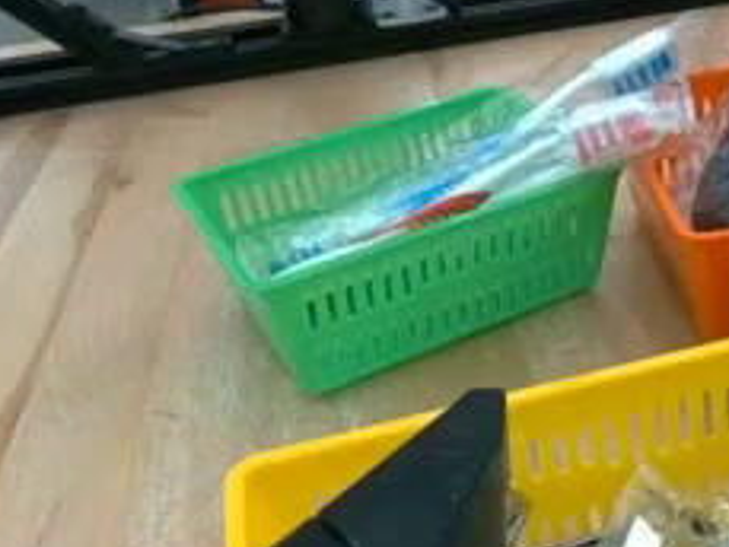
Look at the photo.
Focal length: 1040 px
Camera distance of point (157, 370)? (Unit: inches) Roughly is fine. Number only.
Answer: 17
If I'm looking through this camera, how far away is point (189, 77)? (Unit: inches) Roughly is fine. Number only.
Answer: 29
Guess how far point (488, 335) is from the lens. (Unit: inches) Roughly is fine. Number only.
Answer: 16
Point (205, 300) is how far from the camera? (Unit: inches) Roughly is fine. Number only.
Answer: 18
Give the depth of point (138, 189) relative to the camera. (Unit: inches) Roughly is fine. Number only.
Answer: 23
